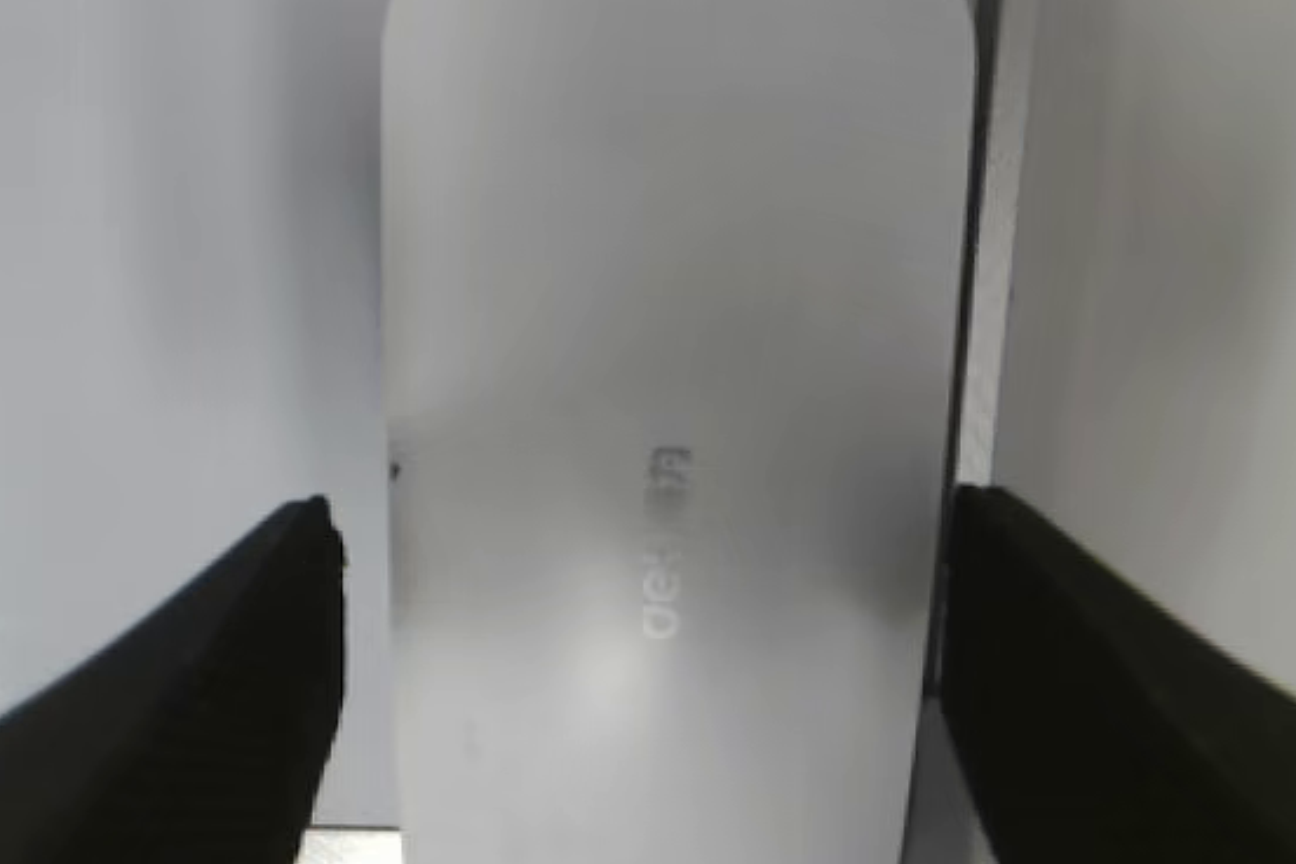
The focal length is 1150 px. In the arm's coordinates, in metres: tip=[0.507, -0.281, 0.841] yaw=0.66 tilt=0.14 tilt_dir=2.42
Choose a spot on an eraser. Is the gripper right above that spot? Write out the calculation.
Eraser: at (667, 280)
Where the gripper would land: (638, 524)
Gap right in the image ~ 0.003 m
Gap up in the image ~ 0.028 m
Image right, in the arm's axes = (cos(yaw), sin(yaw)) = (cos(0.66), sin(0.66)) = (0.790, 0.613)
Image up, in the arm's axes = (-sin(yaw), cos(yaw)) = (-0.613, 0.790)
Move = gap right * image right + gap up * image up = 0.003 * (0.790, 0.613) + 0.028 * (-0.613, 0.790) = (-0.015, 0.024) m
Target = tip + move = (0.507, -0.281) + (-0.015, 0.024) = (0.492, -0.257) m
Distance to move = sqrt((-0.015)**2 + 0.024**2) = 0.028 m
Lined up (within 0.02 m)? 0.028 >= 0.02, so no
